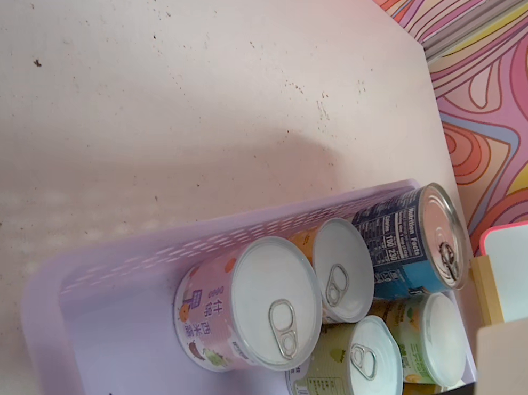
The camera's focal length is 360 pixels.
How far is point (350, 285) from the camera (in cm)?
27.0
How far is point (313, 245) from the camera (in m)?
0.249
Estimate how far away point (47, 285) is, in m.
0.115
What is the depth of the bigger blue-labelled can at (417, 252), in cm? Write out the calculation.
Real size ≈ 7.6 cm
Edges: (399, 195), (430, 292)
Apparent size = √((430 − 399)² + (292 − 195)²) = 102 px
Depth = focal length × real size ÷ apparent size = 360 × 7.6 ÷ 102 = 26.8 cm
